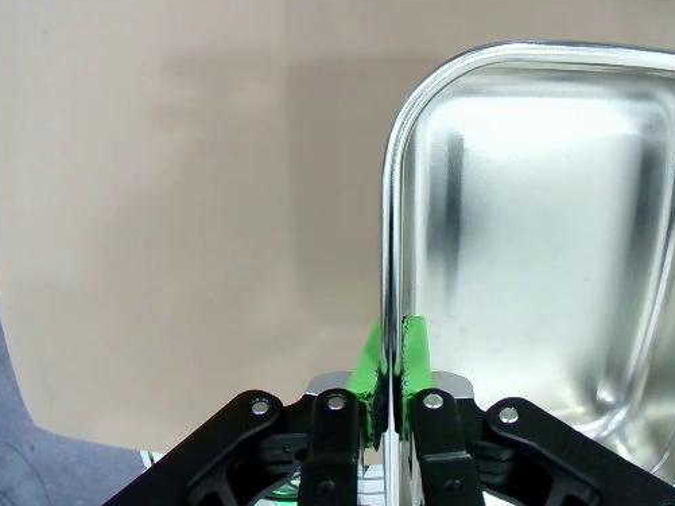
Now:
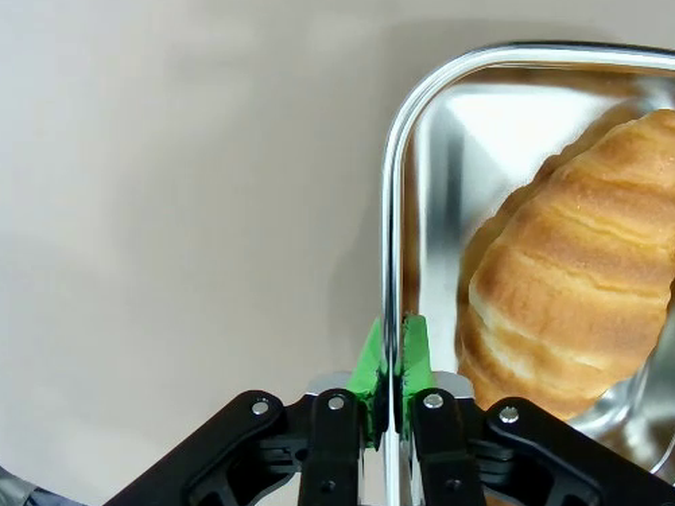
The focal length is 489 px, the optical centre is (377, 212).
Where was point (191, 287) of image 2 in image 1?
[229, 218]
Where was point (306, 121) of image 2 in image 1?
[299, 104]
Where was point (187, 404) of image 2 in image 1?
[222, 314]
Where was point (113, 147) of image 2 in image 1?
[178, 129]
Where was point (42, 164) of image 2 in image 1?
[123, 146]
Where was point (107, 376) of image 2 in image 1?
[160, 302]
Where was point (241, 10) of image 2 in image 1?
[258, 43]
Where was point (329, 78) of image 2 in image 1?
[311, 79]
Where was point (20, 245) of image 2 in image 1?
[99, 207]
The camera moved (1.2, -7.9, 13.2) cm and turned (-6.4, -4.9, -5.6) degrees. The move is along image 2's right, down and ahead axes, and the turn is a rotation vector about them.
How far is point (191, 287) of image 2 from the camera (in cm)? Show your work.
Match in image 1: (229, 218)
Lens distortion: too large to triangulate
Estimated depth ≈ 21.8 cm
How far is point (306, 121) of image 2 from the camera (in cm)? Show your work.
Match in image 1: (299, 104)
Lens distortion: small
Without the rotation = (299, 104) rotated by (6.4, 4.9, 5.6) degrees = (353, 41)
Parallax in y = 41 - 121 = -80 px
Pixels from centre = 41 - 212 = -171 px
Depth = (focal length × move down - pixels from centre × move ahead) / parallax = (489 × (-7.9) - (-171) × 13.2) / (-80) = (-3863.1 - (-2257.2)) / (-80) = -1605.9 / (-80) = 20.1 cm
